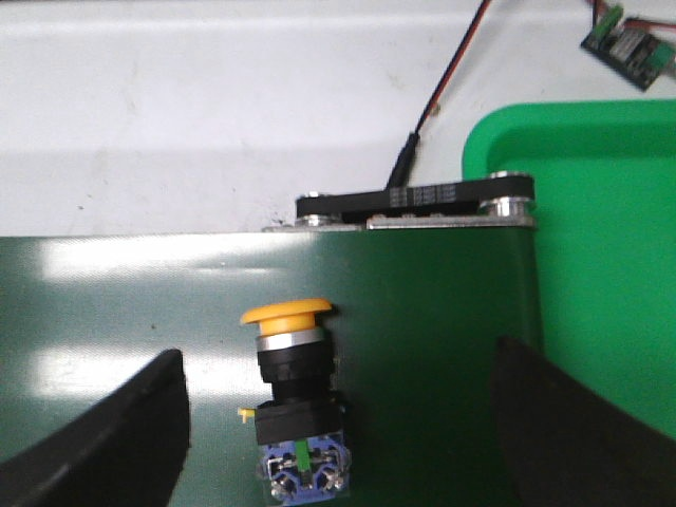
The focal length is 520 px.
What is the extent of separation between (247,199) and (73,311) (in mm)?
119

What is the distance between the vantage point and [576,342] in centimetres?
29.1

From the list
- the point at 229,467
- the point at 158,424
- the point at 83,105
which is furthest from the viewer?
the point at 83,105

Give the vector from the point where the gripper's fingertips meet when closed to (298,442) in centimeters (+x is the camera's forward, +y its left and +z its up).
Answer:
(7.8, 1.6, -4.3)

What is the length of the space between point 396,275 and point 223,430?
102mm

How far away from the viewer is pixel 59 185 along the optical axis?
32.7 centimetres

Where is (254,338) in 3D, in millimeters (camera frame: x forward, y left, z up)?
(234, 36, -44)

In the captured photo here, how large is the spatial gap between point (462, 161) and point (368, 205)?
68mm

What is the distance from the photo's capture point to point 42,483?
0.216ft

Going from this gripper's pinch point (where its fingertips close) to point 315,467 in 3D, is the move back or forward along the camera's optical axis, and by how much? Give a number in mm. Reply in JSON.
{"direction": "forward", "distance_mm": 77}

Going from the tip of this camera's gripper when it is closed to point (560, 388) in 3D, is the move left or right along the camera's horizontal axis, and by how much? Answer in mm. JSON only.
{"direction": "right", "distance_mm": 36}

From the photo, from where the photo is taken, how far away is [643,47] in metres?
0.324

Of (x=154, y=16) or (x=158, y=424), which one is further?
(x=154, y=16)

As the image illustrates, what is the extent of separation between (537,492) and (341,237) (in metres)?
0.159

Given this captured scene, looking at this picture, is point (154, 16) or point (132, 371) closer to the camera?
point (132, 371)

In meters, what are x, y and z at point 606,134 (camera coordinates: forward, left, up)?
(0.298, -0.155, 0.061)

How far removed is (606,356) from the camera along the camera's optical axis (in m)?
0.289

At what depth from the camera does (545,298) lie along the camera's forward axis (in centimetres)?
29.8

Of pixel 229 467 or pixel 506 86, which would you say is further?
pixel 506 86

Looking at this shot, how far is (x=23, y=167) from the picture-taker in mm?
332

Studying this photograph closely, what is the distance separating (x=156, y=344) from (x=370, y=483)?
11.0 centimetres

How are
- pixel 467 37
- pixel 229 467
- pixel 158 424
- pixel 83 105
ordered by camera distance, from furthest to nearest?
pixel 83 105 > pixel 467 37 > pixel 229 467 > pixel 158 424

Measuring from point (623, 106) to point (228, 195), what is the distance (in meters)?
0.233

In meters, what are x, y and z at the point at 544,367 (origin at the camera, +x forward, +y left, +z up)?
(0.097, -0.039, -0.023)

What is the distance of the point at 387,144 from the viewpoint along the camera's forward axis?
1.069 feet

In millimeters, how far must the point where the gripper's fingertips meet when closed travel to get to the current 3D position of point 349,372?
115

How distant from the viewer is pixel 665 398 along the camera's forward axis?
0.283 meters
